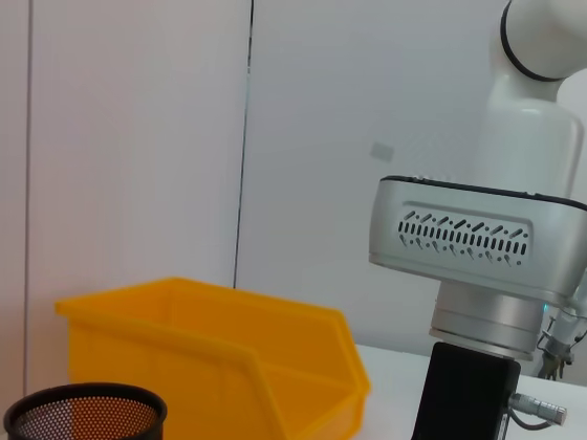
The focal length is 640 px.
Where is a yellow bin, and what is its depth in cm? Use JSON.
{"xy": [259, 377], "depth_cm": 42.3}
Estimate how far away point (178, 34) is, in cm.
70.8
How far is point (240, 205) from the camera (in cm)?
91.0
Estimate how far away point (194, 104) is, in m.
0.756
